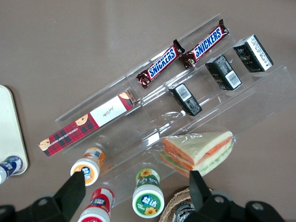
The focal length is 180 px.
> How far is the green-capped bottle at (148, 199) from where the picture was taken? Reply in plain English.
Its depth is about 30.2 cm.
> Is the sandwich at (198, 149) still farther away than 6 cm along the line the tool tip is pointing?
Yep
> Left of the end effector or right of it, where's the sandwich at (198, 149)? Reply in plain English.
Right, no doubt.
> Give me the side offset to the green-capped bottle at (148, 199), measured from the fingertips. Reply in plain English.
From here, 0.6 cm right.
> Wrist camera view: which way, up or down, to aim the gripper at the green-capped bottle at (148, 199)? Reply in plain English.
Down, in the camera frame.
